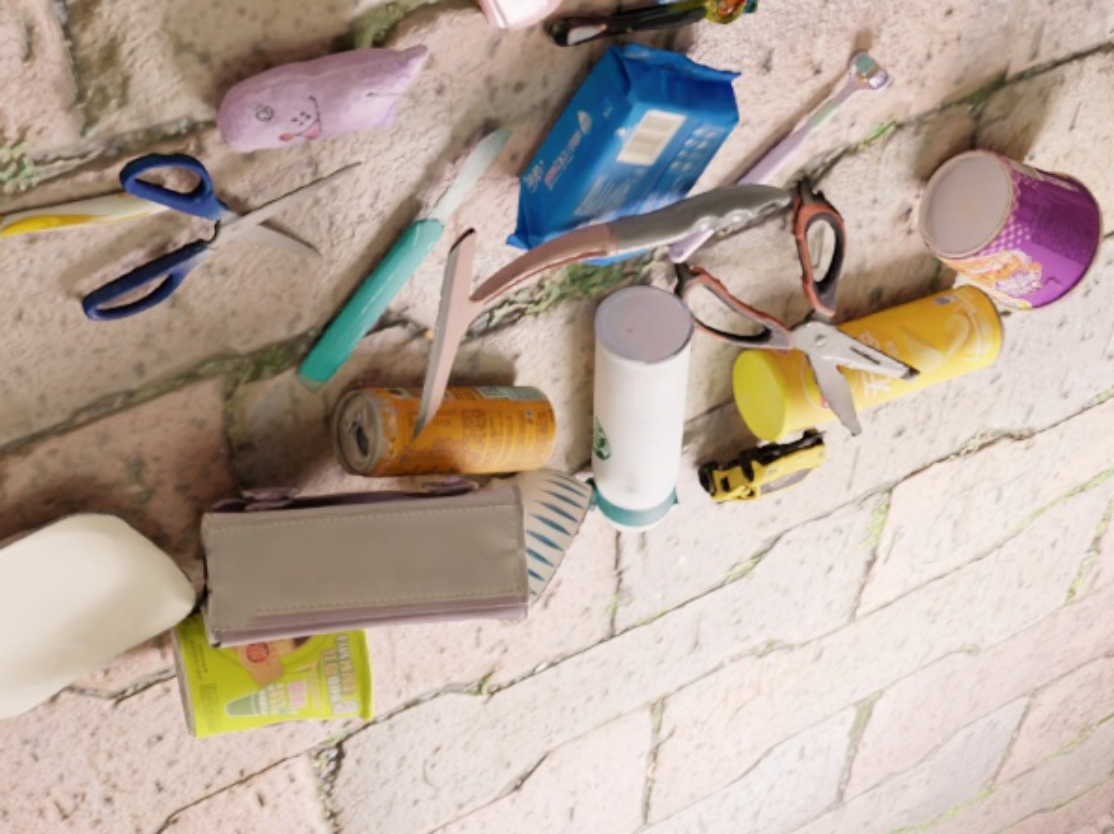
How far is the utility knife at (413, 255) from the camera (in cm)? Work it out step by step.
Edges: (504, 128), (304, 383)
Real size across the line of sight ≈ 19.3 cm
Apparent size = sqrt((504 - 304)^2 + (383 - 128)^2) = 324 px
Focal length ≈ 1710 px
Depth = focal length * real size / apparent size = 1710 * 19.3 / 324 = 101.9 cm
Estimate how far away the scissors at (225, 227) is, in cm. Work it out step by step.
Edges: (86, 317), (357, 165)
Real size across the line of sight ≈ 16.7 cm
Apparent size = sqrt((357 - 86)^2 + (317 - 165)^2) = 311 px
Depth = focal length * real size / apparent size = 1710 * 16.7 / 311 = 91.8 cm
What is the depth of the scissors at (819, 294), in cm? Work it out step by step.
Edges: (793, 193), (915, 376)
Real size across the line of sight ≈ 15.6 cm
Apparent size = sqrt((915 - 793)^2 + (376 - 193)^2) = 220 px
Depth = focal length * real size / apparent size = 1710 * 15.6 / 220 = 121.3 cm
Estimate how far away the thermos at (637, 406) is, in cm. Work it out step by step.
Edges: (645, 284), (640, 528)
Real size across the line of sight ≈ 17.4 cm
Apparent size = sqrt((645 - 640)^2 + (528 - 284)^2) = 244 px
Depth = focal length * real size / apparent size = 1710 * 17.4 / 244 = 121.9 cm
